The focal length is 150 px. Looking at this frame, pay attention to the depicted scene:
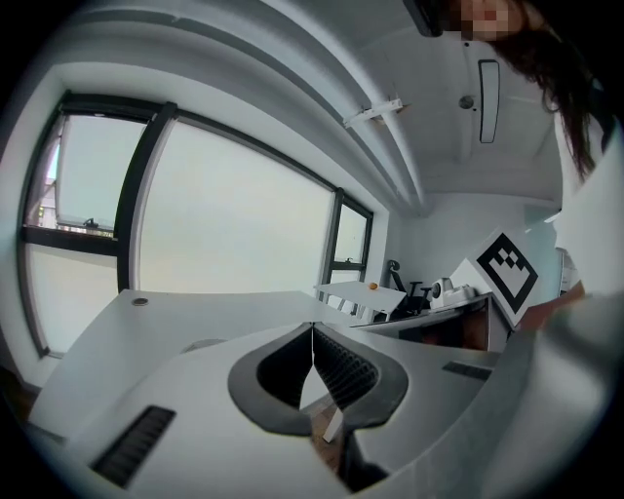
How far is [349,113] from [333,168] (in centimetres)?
47.0

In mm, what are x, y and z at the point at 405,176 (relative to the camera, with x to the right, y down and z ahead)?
(1119, -869, 1504)

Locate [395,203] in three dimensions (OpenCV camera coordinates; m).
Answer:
(1.351, -0.741, 2.159)

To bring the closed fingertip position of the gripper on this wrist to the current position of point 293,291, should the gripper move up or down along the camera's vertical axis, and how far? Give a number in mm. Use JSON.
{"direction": "down", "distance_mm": 208}

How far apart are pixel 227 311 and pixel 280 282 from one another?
0.80 metres

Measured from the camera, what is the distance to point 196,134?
66.8cm

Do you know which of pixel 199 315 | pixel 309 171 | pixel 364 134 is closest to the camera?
pixel 199 315

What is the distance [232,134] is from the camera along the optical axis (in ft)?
2.57

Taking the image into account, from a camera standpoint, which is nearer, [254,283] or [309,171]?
[254,283]

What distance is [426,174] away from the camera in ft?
7.91

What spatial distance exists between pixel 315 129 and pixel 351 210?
113.2cm

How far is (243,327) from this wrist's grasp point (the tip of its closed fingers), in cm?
40.7

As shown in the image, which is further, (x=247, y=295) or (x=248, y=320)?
(x=247, y=295)

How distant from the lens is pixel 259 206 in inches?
42.05

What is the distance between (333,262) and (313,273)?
0.29m

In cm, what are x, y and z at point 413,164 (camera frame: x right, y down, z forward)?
(98.0, -81.7, 114.1)

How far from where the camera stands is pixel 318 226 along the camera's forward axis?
1.52 meters

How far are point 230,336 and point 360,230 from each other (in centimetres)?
202.4

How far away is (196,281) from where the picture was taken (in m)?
0.80

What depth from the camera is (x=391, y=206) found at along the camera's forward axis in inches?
82.15

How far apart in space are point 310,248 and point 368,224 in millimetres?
1166

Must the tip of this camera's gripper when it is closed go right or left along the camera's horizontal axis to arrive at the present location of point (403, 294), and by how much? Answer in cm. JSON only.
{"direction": "right", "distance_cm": 80.9}

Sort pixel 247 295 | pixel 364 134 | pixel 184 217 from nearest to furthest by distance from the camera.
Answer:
pixel 247 295 < pixel 184 217 < pixel 364 134

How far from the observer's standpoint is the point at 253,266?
1.08 m

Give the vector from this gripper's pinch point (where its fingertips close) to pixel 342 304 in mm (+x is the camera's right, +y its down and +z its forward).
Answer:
(215, 363, 926)

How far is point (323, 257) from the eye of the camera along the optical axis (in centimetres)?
158.2

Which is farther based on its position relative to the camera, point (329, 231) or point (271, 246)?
point (329, 231)
